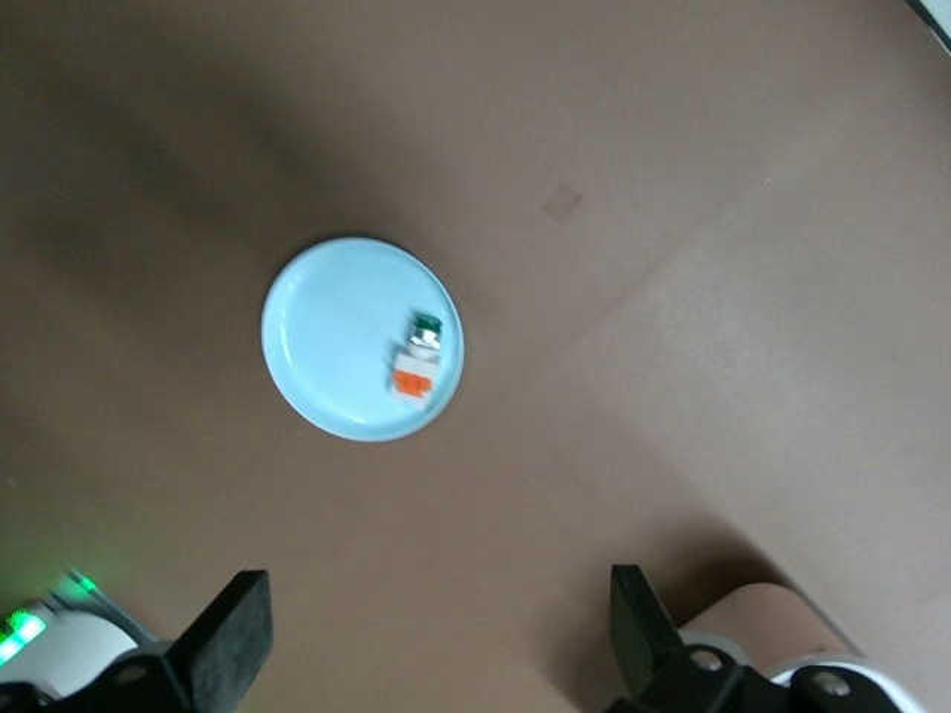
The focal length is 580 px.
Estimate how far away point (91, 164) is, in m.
0.514
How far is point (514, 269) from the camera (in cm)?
50.2
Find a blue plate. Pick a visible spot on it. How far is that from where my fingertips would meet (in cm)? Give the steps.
Where the fingertips would meet: pixel (444, 580), depth ≈ 16.4 cm
Blue plate: pixel (345, 300), depth ≈ 51.9 cm
Forward = object depth - fingertip depth = 51.9 - 16.4 = 35.5 cm
Right of the fingertips ≈ -11.1 cm
Down from the fingertips ≈ -11.8 cm
Straight-line distance = √(forward² + right² + down²) = √(35.5² + (-11.1)² + (-11.8)²) = 39.0 cm
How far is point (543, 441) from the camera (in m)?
0.538
